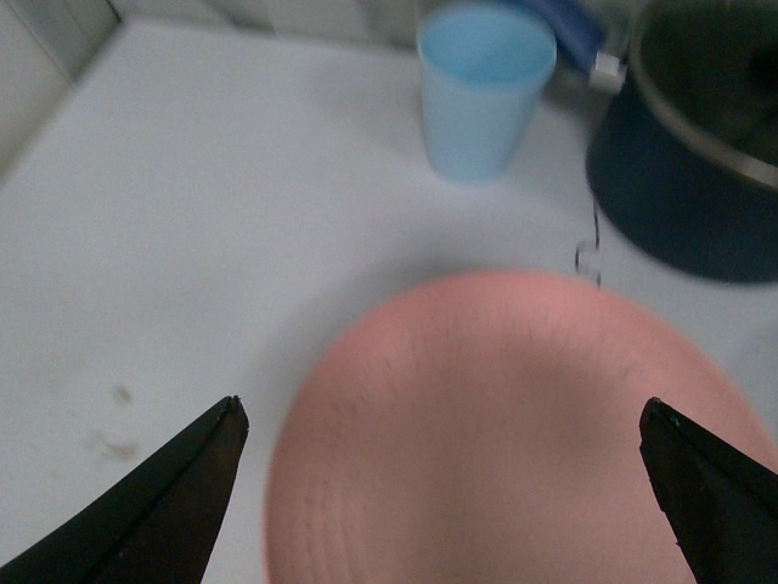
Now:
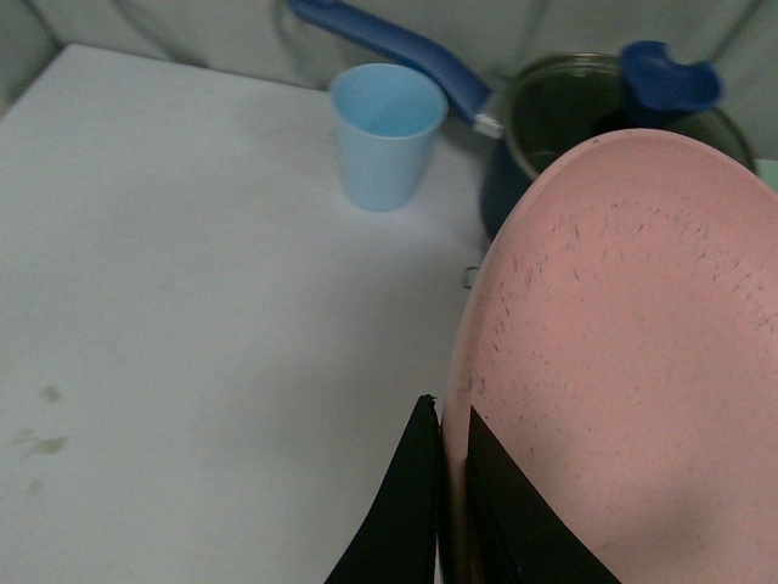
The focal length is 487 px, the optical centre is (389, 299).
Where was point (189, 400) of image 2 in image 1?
[267, 402]
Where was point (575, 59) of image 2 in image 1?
out of view
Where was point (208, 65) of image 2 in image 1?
[272, 27]
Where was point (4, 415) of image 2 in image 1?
[74, 417]
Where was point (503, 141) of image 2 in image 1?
[632, 87]
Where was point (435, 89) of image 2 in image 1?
[543, 30]
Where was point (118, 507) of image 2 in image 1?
hidden
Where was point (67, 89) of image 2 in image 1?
[128, 65]
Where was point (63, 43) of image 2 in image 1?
[122, 13]
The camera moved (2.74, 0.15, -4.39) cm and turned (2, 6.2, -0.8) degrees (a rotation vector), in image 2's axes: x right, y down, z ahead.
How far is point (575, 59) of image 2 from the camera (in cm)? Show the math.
Match in image 1: out of view, so can't triangulate
Depth ≈ 33.8 cm
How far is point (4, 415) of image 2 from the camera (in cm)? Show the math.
Match in image 1: (74, 417)
Lens distortion: small
With the camera's turn undone = (74, 417) rotated by (-2, -6.2, 0.8) degrees = (-12, 441)
Shift in y = 441 - 415 = 26 px
Pixels from centre = 441 - 299 = 142 px
Depth = (focal length × move down - pixels from centre × move ahead) / shift = (487 × 0.15 - 142 × (-4.39)) / 26 = (73.05 - (-623.38)) / 26 = 696.43 / 26 = 26.8 cm
